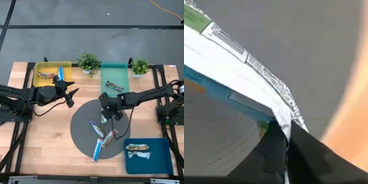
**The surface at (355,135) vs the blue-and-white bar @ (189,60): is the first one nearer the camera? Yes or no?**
no

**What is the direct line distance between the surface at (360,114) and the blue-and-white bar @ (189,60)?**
7.2 inches

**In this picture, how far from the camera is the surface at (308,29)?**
6.7 inches

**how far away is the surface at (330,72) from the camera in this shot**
7.4 inches

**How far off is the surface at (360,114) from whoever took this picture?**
8.7 inches

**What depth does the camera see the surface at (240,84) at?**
3.7 inches

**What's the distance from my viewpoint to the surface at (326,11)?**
7.0 inches

